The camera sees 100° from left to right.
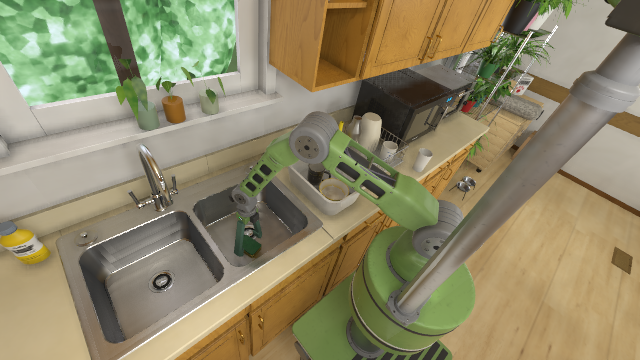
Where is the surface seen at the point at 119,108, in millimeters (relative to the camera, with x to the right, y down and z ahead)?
(-679, -242, 920)

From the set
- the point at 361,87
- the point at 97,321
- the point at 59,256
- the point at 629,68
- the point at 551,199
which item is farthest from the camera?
the point at 551,199

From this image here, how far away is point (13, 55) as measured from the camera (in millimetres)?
2145

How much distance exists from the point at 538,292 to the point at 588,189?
2.12 m

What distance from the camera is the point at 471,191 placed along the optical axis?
116.94 inches

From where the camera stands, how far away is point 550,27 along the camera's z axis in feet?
10.08

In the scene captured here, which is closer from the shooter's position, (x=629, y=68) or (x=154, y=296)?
(x=629, y=68)

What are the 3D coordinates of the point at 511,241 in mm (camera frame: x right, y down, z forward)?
(1785, 573, 2532)

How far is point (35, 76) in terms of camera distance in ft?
7.66

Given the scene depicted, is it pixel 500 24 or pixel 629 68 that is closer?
pixel 629 68

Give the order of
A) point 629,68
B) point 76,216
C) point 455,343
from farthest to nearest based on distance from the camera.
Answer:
point 455,343 > point 76,216 > point 629,68

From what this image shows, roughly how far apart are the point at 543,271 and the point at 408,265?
7.743 feet

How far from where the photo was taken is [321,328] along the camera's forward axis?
124.8 cm

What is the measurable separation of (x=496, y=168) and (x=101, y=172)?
150.71 inches

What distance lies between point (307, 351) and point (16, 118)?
1281 millimetres

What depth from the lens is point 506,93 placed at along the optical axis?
8.160 feet

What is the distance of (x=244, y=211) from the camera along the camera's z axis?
3.257 ft

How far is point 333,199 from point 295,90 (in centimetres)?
58.3

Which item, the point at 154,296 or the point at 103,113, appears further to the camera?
the point at 154,296

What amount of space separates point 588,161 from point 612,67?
4168 millimetres

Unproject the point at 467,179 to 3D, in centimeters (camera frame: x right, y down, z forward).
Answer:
(161.6, -0.5, 297.5)

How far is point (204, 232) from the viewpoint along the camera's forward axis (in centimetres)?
104.3

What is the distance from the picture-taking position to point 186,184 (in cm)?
120.2
